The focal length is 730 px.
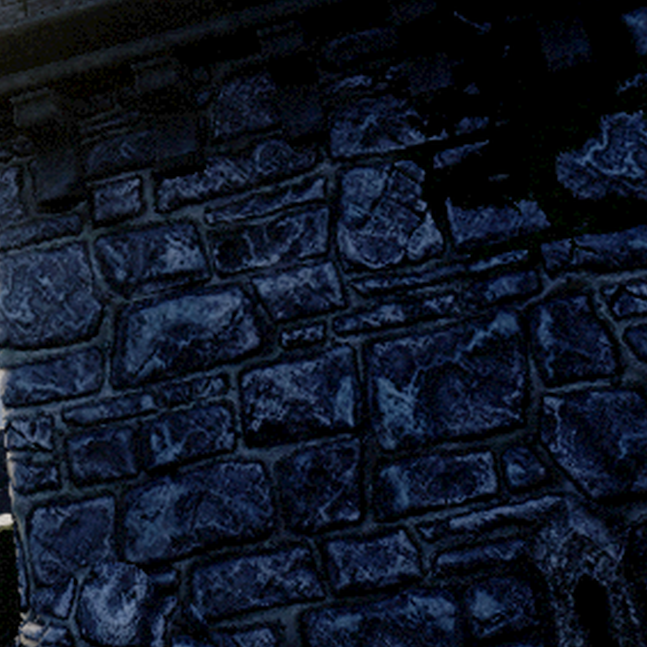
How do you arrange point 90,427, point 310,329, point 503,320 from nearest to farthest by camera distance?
point 503,320
point 310,329
point 90,427

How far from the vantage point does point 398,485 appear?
17.5 ft

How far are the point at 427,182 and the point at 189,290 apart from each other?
6.46ft

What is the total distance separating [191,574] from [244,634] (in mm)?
534

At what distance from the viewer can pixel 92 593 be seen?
18.8 feet

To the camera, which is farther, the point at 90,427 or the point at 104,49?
the point at 90,427

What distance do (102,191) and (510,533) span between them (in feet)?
12.8

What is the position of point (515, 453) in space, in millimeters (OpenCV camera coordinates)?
(1313, 835, 5146)

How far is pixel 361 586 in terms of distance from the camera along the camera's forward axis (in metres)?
5.41

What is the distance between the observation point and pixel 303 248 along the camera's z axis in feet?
18.0

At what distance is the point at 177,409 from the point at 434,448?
1.89 m

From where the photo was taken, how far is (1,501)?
44.7 ft

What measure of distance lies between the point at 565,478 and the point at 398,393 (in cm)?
124

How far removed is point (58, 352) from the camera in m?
5.95

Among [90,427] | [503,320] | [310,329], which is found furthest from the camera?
[90,427]

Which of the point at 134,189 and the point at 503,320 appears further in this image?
the point at 134,189

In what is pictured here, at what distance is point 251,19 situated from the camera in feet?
16.8

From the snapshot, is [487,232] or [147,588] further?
[147,588]

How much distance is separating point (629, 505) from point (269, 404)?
8.29ft

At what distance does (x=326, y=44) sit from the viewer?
5413 mm

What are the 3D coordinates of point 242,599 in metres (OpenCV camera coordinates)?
(-0.53, 1.82, 5.62)

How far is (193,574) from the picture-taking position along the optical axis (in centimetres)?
570

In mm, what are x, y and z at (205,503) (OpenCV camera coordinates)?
(-808, 1208, 5677)
